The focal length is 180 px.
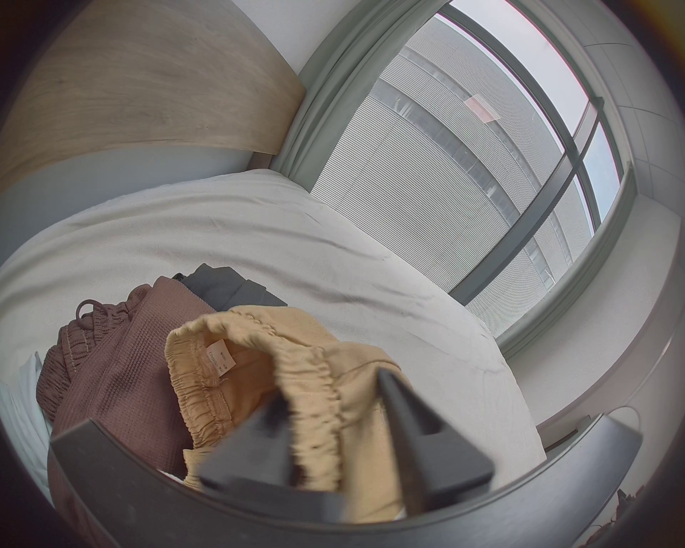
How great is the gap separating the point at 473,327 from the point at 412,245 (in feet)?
2.25

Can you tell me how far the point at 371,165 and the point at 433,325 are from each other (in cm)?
92.2

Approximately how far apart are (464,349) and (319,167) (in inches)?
44.39

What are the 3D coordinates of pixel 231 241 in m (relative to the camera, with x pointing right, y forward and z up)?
(-0.225, 0.338, 0.066)

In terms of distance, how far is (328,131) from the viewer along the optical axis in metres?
0.80

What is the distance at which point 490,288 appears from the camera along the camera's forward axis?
1.22 metres

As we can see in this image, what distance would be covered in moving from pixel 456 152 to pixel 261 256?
124.3 centimetres

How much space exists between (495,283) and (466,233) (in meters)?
0.48

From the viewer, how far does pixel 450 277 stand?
133.7 centimetres

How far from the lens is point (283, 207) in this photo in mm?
611

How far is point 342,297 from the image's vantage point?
0.43m

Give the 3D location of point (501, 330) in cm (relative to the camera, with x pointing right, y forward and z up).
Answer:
(154.5, 140.0, -54.6)

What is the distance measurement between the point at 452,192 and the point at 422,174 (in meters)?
0.23

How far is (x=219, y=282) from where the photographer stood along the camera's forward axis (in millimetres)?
205

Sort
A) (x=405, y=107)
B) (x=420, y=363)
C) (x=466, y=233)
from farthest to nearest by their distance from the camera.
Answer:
(x=466, y=233) → (x=405, y=107) → (x=420, y=363)

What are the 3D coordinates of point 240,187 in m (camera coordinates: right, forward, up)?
(-0.335, 0.532, 0.286)

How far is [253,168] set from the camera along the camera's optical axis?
2.614ft

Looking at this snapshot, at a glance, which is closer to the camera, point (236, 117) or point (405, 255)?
point (236, 117)

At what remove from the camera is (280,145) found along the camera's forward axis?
834mm

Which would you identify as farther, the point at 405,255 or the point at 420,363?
the point at 405,255

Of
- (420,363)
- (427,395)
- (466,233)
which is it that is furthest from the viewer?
(466,233)

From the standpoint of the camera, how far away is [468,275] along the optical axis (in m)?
1.31

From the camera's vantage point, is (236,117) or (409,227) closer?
(236,117)
